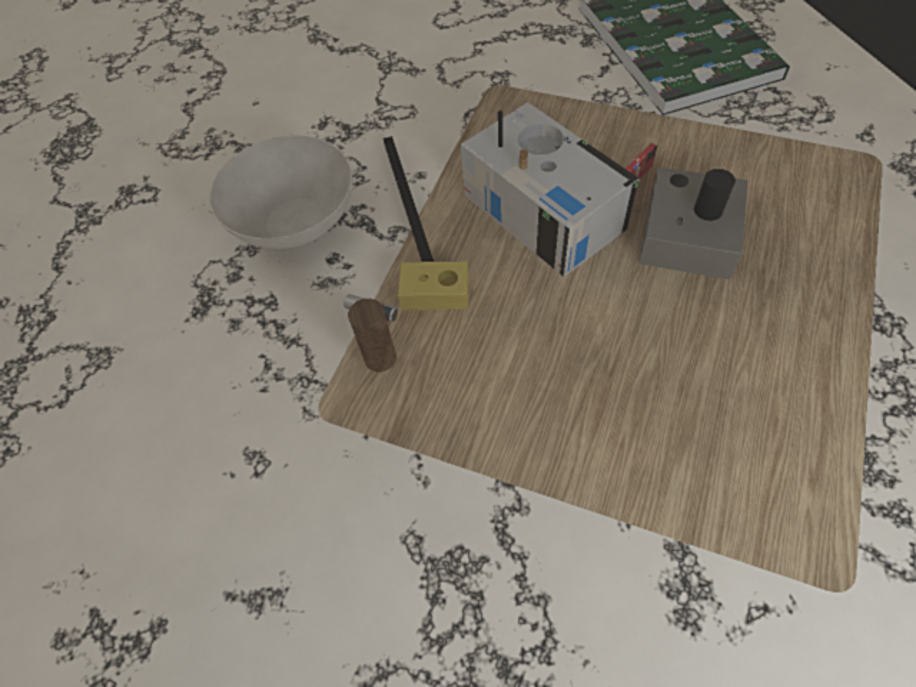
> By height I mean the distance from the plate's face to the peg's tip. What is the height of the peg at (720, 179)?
4 cm
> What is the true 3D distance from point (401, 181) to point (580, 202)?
21 cm
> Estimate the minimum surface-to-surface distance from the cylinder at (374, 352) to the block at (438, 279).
4 cm
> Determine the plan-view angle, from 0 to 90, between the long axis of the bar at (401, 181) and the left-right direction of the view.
74 deg
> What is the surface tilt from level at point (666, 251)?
90 deg
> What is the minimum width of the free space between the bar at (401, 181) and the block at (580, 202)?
5 cm
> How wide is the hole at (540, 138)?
4 cm
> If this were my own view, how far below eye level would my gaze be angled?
58 deg
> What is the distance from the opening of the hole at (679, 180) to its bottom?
1 cm
